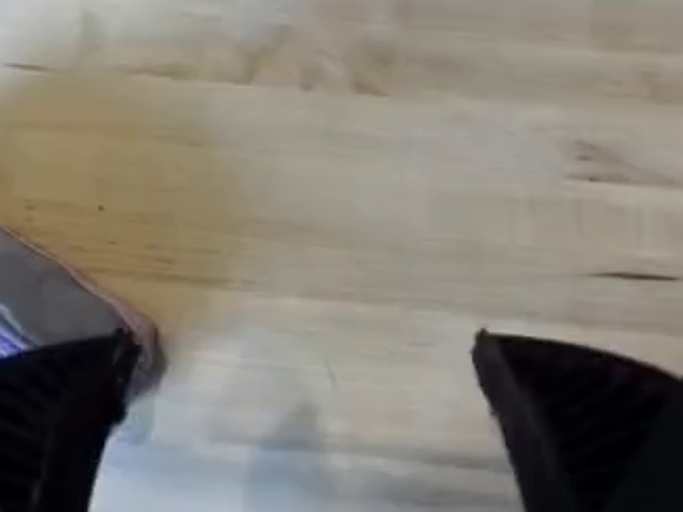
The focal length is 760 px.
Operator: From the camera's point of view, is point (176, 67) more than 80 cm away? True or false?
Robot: False.
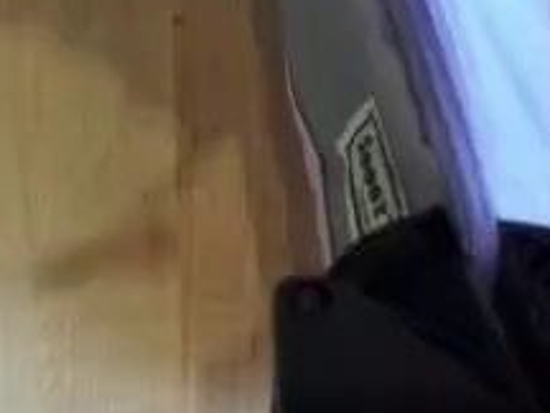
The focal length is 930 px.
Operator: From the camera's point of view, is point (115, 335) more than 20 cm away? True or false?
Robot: True.
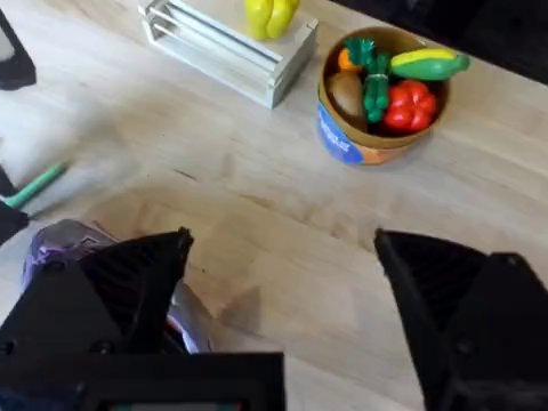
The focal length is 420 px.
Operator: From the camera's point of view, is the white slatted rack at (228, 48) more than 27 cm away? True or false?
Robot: True.
